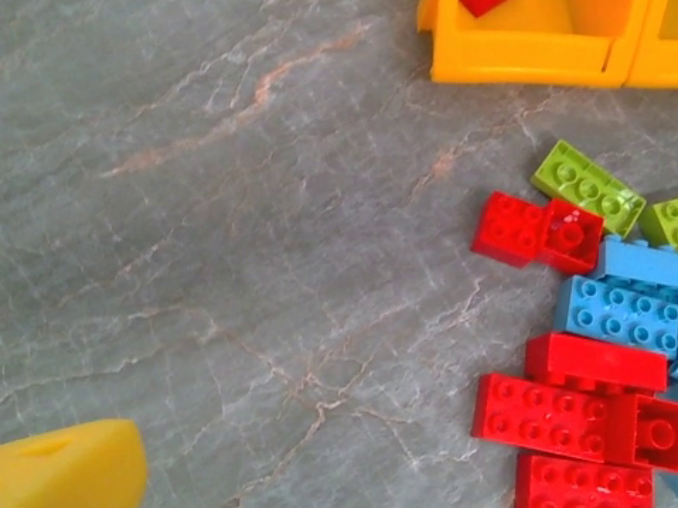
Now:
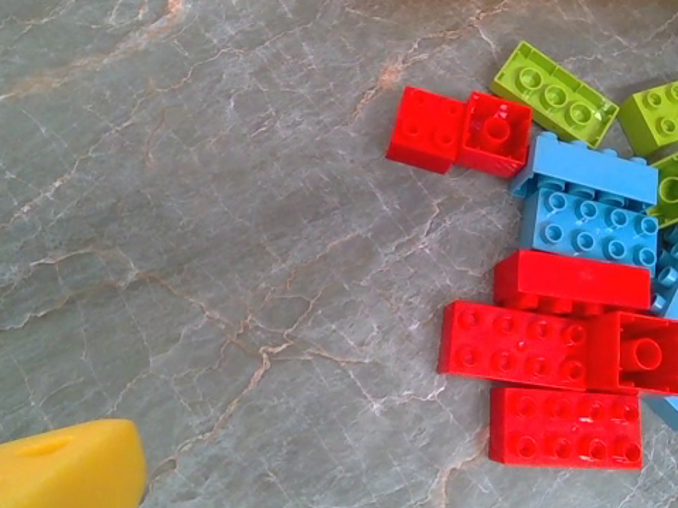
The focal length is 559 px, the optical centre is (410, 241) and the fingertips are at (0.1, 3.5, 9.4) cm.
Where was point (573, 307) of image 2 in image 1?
[597, 386]
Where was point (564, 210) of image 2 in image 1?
[594, 297]
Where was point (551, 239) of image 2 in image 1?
[582, 323]
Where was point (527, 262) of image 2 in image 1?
[558, 343]
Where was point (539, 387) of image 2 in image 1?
[563, 456]
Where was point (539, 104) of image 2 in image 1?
[575, 196]
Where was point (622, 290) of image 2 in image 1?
[641, 374]
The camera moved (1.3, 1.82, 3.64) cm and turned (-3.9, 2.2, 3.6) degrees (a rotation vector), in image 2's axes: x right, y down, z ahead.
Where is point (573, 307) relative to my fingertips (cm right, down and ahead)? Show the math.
Match in image 1: (597, 386)
Lens distortion: small
With the camera's turn undone = (597, 386) rotated by (3.9, -2.2, -3.6) degrees = (578, 334)
Disparity in y = 334 - 307 = 27 px
Pixels from centre = 334 - 241 = 93 px
Depth = (focal length * move down - pixels from centre * move ahead) / disparity = (559 * 1.82 - 93 * 3.64) / 27 = (1017.38 - 338.52) / 27 = 678.86 / 27 = 25.1 cm
Right of the camera = (x - centre x) * depth / focal length = (573 - 410) * 25.1 / 559 = 7.3 cm
Down from the camera = (y - centre y) * depth / focal length = (307 - 241) * 25.1 / 559 = 3.0 cm
Offset = (right, down, depth) - fingertips = (7.3, 3.0, 25.1) - (0.1, 3.5, 9.4) = (7.2, -0.5, 15.7) cm
Is that point where the fingertips would close? no
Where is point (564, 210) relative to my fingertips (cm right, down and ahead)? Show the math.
Match in image 1: (594, 297)
Lens distortion: small
With the camera's turn undone = (594, 297) rotated by (3.9, -2.2, -3.6) degrees = (572, 248)
Disparity in y = 248 - 210 = 38 px
Pixels from centre = 248 - 241 = 7 px
Depth = (focal length * move down - pixels from centre * move ahead) / disparity = (559 * 1.82 - 7 * 3.64) / 38 = (1017.38 - 25.48) / 38 = 991.9 / 38 = 26.1 cm
Right of the camera = (x - centre x) * depth / focal length = (564 - 410) * 26.1 / 559 = 7.2 cm
Down from the camera = (y - centre y) * depth / focal length = (210 - 241) * 26.1 / 559 = -1.4 cm
Offset = (right, down, depth) - fingertips = (7.2, -1.4, 26.1) - (0.1, 3.5, 9.4) = (7.1, -4.9, 16.7) cm
Is that point where the fingertips would close? no
